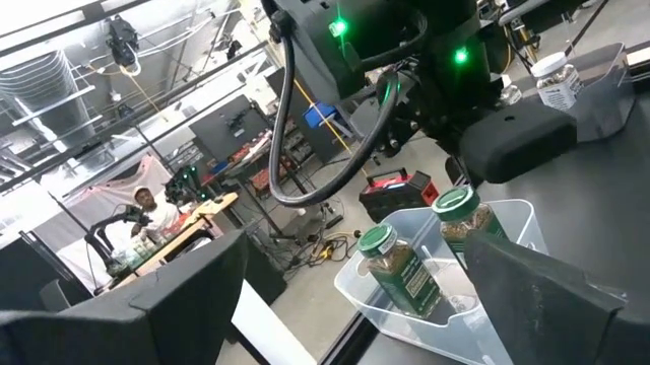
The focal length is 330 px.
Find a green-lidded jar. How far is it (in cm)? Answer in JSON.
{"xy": [400, 273], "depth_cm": 34.3}
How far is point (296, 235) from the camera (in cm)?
343.3
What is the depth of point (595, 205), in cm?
35.5
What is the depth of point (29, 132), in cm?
360.2
